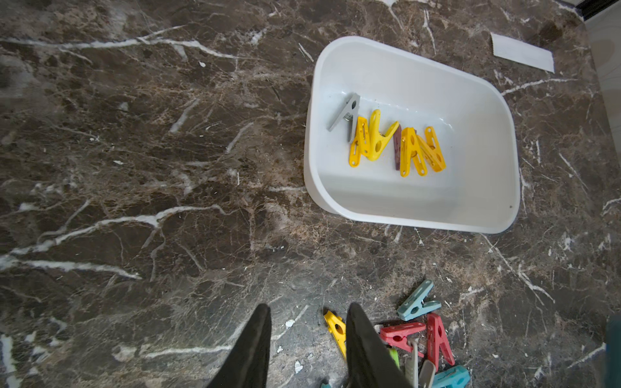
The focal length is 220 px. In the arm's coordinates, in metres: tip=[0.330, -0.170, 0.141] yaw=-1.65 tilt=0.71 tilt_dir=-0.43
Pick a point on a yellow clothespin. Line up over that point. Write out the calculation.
Yellow clothespin: at (335, 324)
Going straight down, the gripper lands at: (270, 273)
Error right in the image ≈ 0.064 m
Error up in the image ≈ -0.047 m
Image right, in the arm's axes = (cos(yaw), sin(yaw)) = (cos(-1.65), sin(-1.65)) = (-0.079, -0.997)
Image up, in the arm's axes = (-sin(yaw), cos(yaw)) = (0.997, -0.079)
Move = error right × image right + error up × image up = 0.064 × (-0.079, -0.997) + (-0.047) × (0.997, -0.079) = (-0.052, -0.060) m
New position = tip + move = (0.330, -0.170) + (-0.052, -0.060) = (0.278, -0.230) m
Distance to move = √((-0.052)² + (-0.060)²) = 0.079 m
Lined up already (within 0.02 m)? 0.079 ≥ 0.02, so no
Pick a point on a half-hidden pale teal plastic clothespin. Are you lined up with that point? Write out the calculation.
Half-hidden pale teal plastic clothespin: at (412, 307)
Going straight down, the gripper lands at: (270, 273)
Error right in the image ≈ 0.158 m
Error up in the image ≈ -0.040 m
Image right, in the arm's axes = (cos(yaw), sin(yaw)) = (cos(-1.65), sin(-1.65)) = (-0.079, -0.997)
Image up, in the arm's axes = (-sin(yaw), cos(yaw)) = (0.997, -0.079)
Move = error right × image right + error up × image up = 0.158 × (-0.079, -0.997) + (-0.040) × (0.997, -0.079) = (-0.052, -0.154) m
New position = tip + move = (0.330, -0.170) + (-0.052, -0.154) = (0.278, -0.324) m
Distance to move = √((-0.052)² + (-0.154)²) = 0.163 m
Lined up (within 0.02 m)? 0.163 ≥ 0.02, so no
